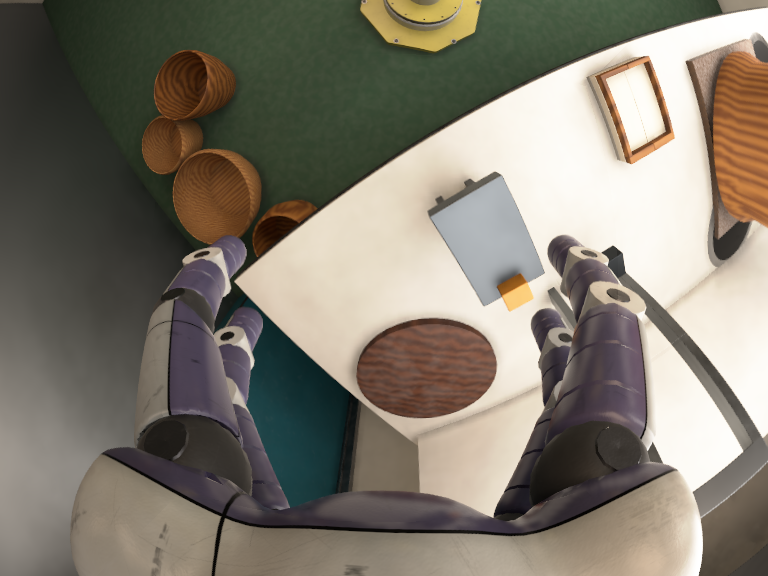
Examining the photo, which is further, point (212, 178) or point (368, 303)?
point (212, 178)

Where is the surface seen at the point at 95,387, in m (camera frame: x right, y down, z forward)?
(-1.248, 0.430, 0.805)

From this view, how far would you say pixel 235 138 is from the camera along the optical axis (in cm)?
136.8

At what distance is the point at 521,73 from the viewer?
113.8 centimetres

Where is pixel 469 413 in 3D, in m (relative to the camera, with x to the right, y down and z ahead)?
(0.323, 0.474, 1.028)

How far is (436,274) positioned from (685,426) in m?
0.885

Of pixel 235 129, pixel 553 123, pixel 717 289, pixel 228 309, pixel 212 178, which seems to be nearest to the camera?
pixel 553 123

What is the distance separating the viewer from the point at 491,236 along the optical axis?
1.473 feet

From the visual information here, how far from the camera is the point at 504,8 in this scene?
948mm

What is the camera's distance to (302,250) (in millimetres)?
703

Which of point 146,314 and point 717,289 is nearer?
point 717,289

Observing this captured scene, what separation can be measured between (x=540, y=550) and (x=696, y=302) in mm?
1289

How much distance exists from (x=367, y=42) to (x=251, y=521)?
164.0 cm

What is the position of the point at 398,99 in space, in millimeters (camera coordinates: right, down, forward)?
(72, -930, 1269)

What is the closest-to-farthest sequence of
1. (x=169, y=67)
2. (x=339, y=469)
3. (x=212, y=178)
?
(x=169, y=67) → (x=212, y=178) → (x=339, y=469)

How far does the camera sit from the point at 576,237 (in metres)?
0.650

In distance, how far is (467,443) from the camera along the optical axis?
949mm

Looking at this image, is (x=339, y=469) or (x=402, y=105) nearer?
(x=402, y=105)

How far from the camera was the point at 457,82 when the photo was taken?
1.203 metres

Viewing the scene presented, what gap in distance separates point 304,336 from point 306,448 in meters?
1.006

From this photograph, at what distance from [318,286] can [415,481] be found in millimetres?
1159

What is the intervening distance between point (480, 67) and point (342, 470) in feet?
7.657

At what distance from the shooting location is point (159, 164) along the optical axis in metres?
1.277
